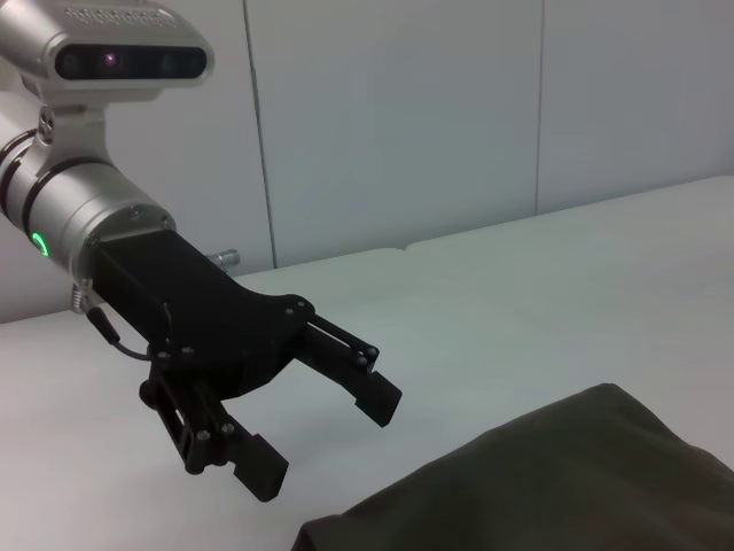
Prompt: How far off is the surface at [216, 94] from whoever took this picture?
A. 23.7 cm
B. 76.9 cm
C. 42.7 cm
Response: B

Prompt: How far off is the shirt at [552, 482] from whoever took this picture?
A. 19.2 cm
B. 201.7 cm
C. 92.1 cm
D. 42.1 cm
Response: D

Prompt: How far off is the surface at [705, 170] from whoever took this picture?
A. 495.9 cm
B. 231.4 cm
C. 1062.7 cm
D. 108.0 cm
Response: D

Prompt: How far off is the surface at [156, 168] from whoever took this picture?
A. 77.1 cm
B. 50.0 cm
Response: A

